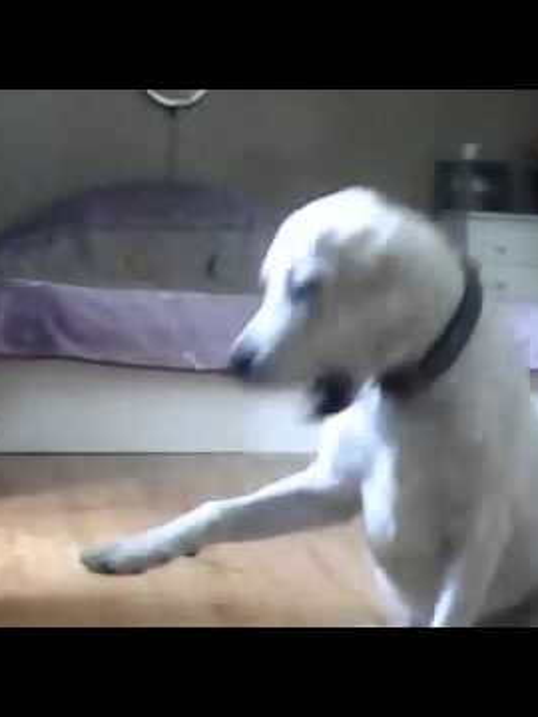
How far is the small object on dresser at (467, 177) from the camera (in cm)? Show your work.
Opposite edges: (433, 180), (511, 180)
Physical size: about 30.1 cm
Apparent size = 511 - 433 = 78 px
Focal length: about 1210 px
Distance from the camera = focal length * physical size / apparent size = 1210 * 30.1 / 78 = 466.9 cm
